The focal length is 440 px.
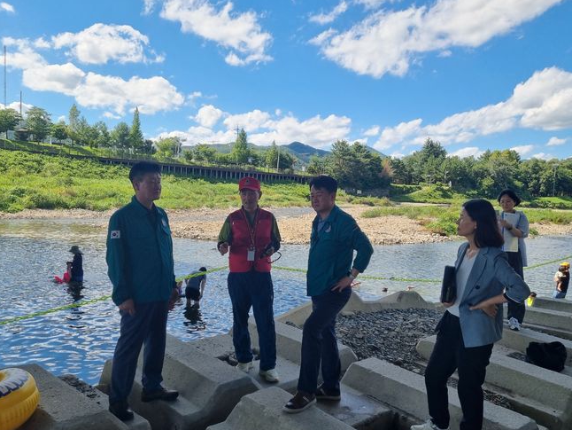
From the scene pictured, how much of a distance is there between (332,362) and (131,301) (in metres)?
1.82

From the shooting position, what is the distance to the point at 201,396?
4038 mm

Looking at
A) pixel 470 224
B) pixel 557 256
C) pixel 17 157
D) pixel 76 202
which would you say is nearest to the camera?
pixel 470 224

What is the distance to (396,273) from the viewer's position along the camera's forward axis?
1857 cm

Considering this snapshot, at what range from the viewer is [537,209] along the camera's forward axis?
66.8 m

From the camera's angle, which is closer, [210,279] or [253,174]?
[210,279]

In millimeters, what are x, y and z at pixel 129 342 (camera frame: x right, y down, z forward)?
(-1265, 1034, 3536)

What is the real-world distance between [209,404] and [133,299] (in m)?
1.22

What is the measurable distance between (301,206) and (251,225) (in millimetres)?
52920

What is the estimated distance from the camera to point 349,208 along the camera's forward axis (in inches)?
2219

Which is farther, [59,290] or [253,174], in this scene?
[253,174]

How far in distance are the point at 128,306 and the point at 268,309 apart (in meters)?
1.41

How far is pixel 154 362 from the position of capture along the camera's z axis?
3886mm

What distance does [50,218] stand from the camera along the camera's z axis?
1246 inches

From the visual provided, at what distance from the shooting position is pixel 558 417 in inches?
164

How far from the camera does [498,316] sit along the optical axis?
3.08 meters

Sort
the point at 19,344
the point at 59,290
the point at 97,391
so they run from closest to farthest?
the point at 97,391
the point at 19,344
the point at 59,290

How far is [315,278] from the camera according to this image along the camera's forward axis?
3.70 metres

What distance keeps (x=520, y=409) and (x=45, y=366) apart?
6562 millimetres

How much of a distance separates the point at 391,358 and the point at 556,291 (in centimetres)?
787

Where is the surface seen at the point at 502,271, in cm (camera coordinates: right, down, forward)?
(148, 39, 302)

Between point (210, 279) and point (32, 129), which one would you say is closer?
point (210, 279)

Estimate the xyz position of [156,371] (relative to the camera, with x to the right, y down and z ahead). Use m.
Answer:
(-1.17, 1.41, 3.94)
